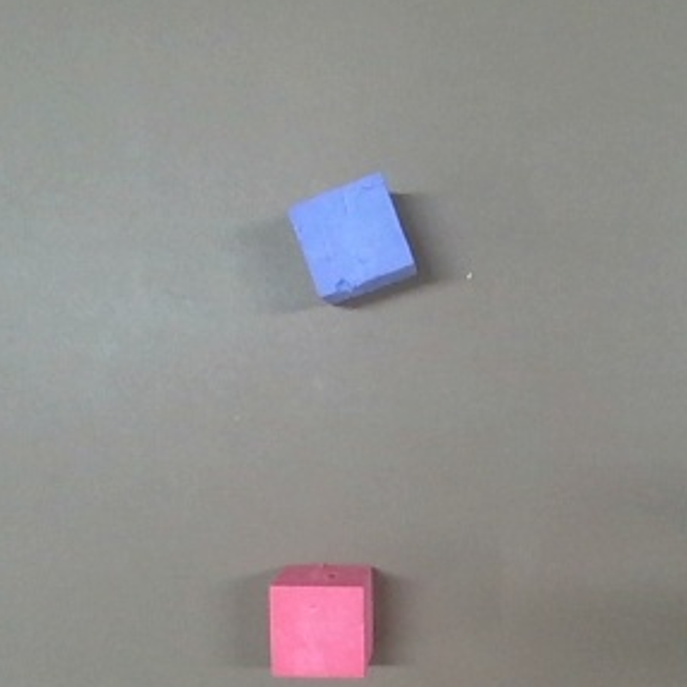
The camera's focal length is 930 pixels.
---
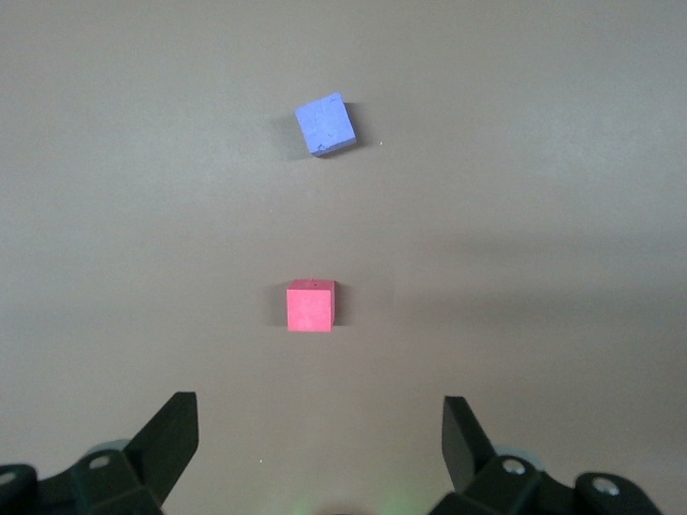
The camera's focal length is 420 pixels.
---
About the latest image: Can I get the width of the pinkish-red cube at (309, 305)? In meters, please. Roughly 0.065 meters.
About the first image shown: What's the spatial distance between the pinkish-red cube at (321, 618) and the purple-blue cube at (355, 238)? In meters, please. 0.235 meters or so.
